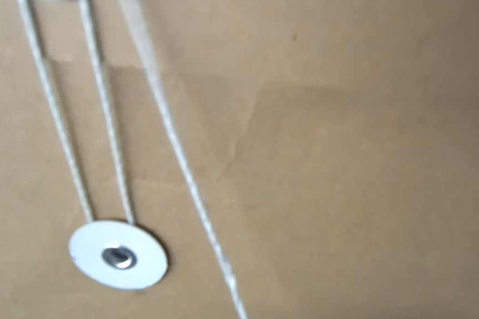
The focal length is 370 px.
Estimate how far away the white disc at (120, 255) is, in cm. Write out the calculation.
Physical size ≈ 2.5 cm
Edge pixels: (69, 240), (166, 269)
Apparent size = √((166 − 69)² + (269 − 240)²) = 101 px
Distance from the camera = focal length × physical size / apparent size = 370 × 2.5 / 101 = 9.2 cm
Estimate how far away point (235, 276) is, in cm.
9.5
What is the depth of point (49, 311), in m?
0.11
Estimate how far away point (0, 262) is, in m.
0.10
